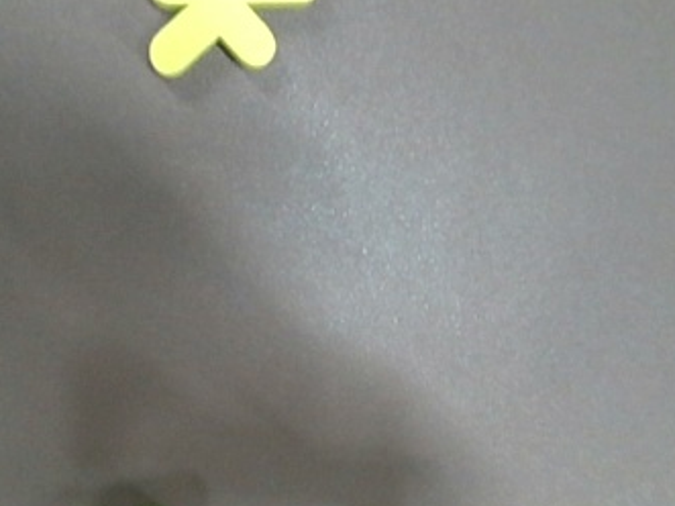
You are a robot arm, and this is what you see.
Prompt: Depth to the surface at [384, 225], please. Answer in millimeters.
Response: It's about 166 millimeters away.

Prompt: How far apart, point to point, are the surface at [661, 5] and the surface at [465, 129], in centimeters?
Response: The distance is about 5.1 centimeters.

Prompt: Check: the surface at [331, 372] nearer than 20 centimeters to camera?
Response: Yes.

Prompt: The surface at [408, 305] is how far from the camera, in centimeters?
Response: The surface at [408, 305] sits about 16.9 centimeters away.

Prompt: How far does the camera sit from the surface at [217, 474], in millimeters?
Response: Somewhere near 165 millimeters.

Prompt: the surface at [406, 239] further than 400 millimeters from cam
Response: No.

